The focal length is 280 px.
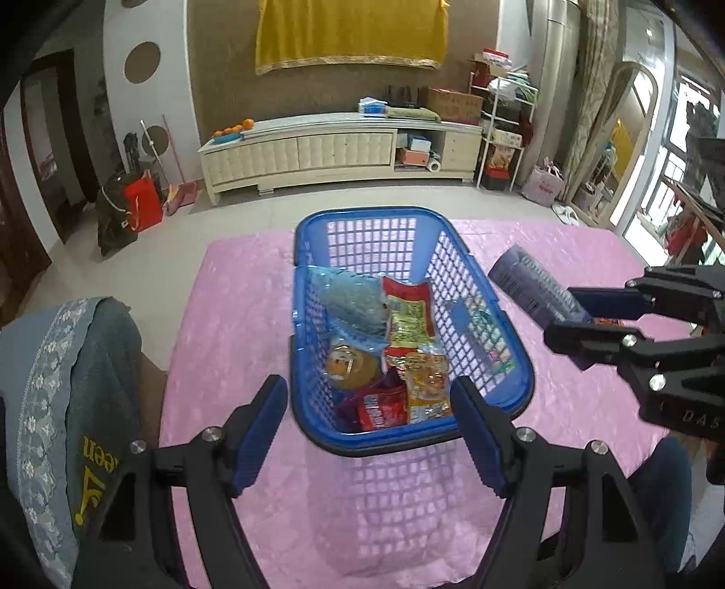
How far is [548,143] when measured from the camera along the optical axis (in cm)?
139.7

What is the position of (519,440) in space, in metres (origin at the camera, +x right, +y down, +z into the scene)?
(0.047, 0.042, 0.069)

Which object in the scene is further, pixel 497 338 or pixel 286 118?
pixel 286 118

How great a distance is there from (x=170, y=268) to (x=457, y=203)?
1572mm

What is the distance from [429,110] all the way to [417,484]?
177.4cm

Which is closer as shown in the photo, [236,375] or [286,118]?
[236,375]

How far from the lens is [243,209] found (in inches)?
54.26

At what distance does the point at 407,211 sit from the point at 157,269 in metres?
1.295

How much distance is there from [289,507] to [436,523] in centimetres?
14.3

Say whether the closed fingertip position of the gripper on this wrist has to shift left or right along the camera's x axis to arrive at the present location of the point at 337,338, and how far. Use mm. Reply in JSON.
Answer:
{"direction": "left", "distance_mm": 29}

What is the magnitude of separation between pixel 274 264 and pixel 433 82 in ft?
5.901

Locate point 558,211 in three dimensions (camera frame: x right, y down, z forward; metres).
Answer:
(1.348, -0.658, 1.550)

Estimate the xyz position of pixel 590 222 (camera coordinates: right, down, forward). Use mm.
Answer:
(1662, -615, 1519)

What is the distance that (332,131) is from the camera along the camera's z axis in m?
1.274

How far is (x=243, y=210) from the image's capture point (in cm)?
136.5

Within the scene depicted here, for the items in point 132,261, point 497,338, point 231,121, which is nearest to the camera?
point 497,338

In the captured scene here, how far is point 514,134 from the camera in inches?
52.70

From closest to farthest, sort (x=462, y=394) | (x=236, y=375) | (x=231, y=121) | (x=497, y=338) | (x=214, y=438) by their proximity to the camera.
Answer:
(x=214, y=438), (x=462, y=394), (x=497, y=338), (x=236, y=375), (x=231, y=121)

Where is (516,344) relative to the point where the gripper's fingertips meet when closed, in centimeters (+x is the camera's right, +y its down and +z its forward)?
(11.9, -0.3, 6.7)

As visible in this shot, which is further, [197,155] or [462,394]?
[197,155]

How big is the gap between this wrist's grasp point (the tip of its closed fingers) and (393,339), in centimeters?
18.7

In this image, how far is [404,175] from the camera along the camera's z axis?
1.573 m

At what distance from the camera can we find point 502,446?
6.8 cm

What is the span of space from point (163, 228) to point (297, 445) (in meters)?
1.665

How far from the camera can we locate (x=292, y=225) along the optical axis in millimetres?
1264

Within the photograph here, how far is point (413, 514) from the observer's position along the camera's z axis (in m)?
0.210

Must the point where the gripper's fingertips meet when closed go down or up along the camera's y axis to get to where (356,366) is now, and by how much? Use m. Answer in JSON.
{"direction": "down", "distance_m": 0.024}
